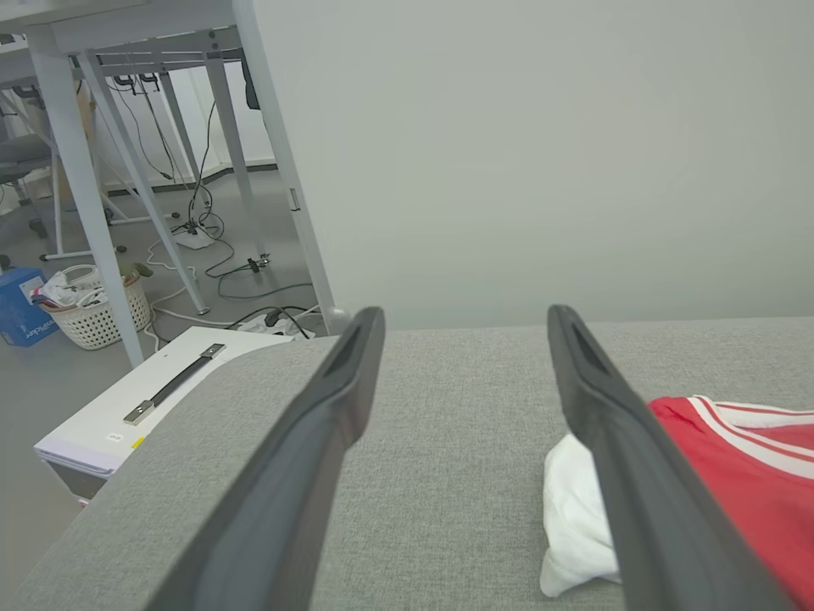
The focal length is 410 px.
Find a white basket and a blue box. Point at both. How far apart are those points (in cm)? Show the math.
White basket: pixel (97, 315), depth: about 108.8 cm
Blue box: pixel (11, 306), depth: about 112.5 cm
Difference in the image plane: about 30.3 cm
Depth difference = 112.5 - 108.8 = 3.7 cm
Straight-line distance = sqrt(difference in the image plane^2 + depth difference^2) = sqrt(30.3^2 + 3.7^2) = 30.5 cm
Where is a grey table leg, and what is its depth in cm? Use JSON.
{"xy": [77, 170], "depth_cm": 77.5}
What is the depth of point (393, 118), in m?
0.533
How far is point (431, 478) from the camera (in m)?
0.265
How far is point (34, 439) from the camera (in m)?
0.854
